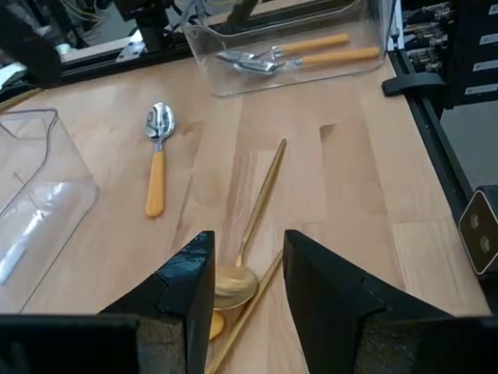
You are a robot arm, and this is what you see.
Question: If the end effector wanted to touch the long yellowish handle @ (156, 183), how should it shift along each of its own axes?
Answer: 7.5 centimeters to the left / 6.5 centimeters down / 26.1 centimeters forward.

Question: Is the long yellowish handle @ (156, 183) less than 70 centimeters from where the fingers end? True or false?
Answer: True.

